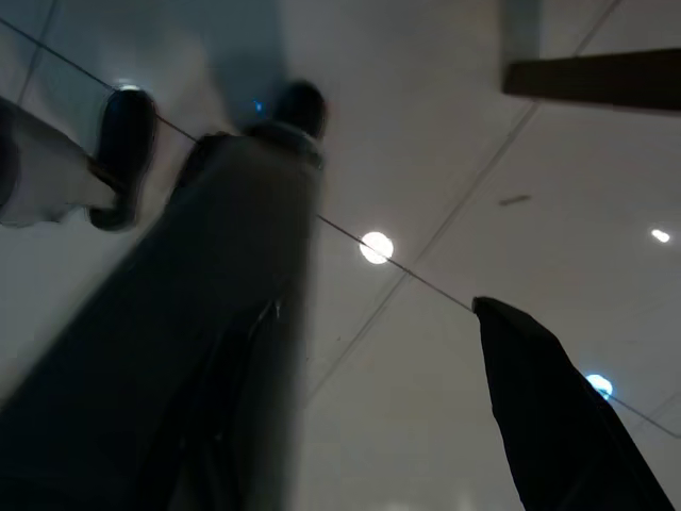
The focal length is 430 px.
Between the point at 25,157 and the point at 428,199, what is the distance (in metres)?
0.491

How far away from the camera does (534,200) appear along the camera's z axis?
2.143ft

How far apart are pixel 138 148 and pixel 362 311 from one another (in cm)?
41.5

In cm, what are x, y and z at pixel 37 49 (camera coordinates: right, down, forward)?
(-39.6, -26.2, 56.2)

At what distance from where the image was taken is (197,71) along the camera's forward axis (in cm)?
56.8

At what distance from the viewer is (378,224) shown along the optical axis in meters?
0.663

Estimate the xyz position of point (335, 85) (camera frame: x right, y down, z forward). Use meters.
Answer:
(-0.007, -0.221, 0.578)

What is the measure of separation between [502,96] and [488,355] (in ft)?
1.880

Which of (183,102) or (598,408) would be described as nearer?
(598,408)

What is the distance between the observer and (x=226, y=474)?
0.075 meters

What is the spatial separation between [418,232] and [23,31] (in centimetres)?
59.8

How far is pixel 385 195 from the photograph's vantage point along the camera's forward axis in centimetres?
64.5

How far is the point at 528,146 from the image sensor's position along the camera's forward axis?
0.622m

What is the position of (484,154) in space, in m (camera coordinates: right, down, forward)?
(0.209, -0.139, 0.625)

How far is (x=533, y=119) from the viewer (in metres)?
0.607

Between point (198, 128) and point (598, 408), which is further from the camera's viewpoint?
point (198, 128)

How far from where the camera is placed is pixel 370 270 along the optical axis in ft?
2.272

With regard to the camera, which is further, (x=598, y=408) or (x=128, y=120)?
(x=128, y=120)

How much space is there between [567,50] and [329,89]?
32.3 centimetres

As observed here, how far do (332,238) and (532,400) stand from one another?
0.587m

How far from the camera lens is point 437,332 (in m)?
0.737
